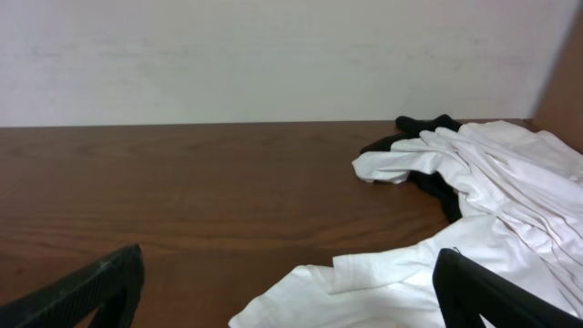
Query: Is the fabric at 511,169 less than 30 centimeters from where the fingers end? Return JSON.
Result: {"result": false}
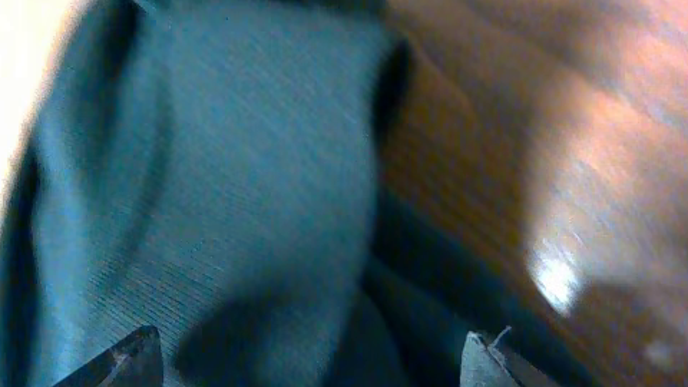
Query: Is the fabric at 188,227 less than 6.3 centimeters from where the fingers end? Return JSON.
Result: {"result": true}
